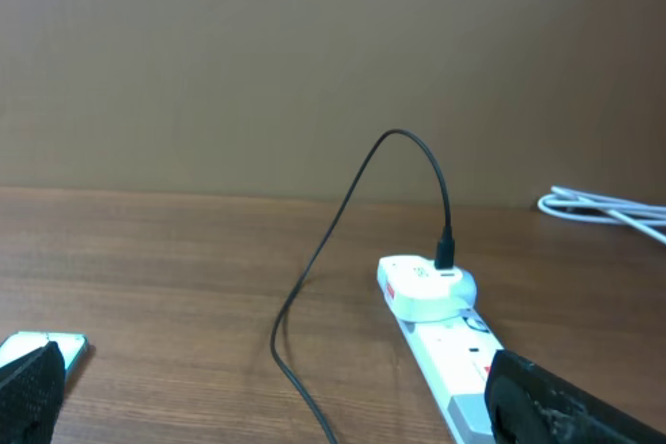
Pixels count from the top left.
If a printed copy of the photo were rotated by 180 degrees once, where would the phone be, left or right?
Right.

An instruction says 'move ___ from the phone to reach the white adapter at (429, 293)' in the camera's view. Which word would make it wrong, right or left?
Left.

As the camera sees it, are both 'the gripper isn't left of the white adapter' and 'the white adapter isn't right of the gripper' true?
No.

